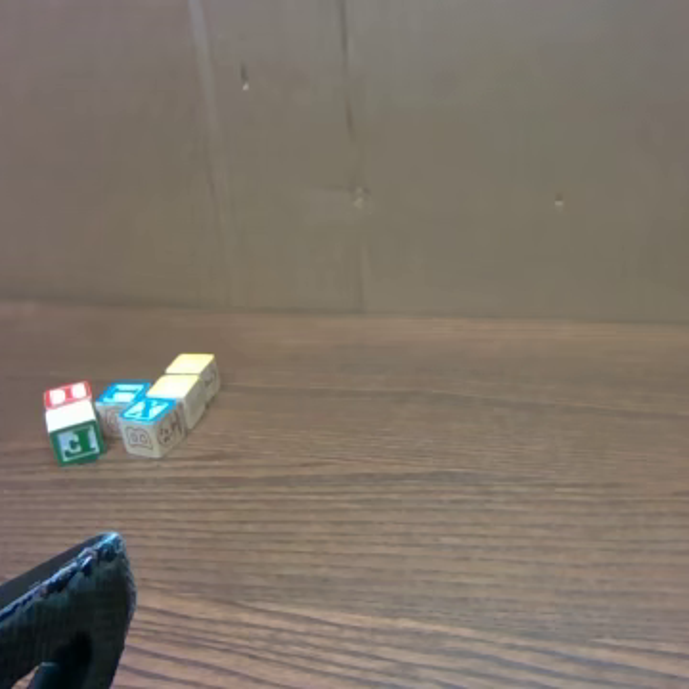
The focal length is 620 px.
Query: Is the separation between the block at 150,422 and the tool tip below 30 cm?
Result: nope
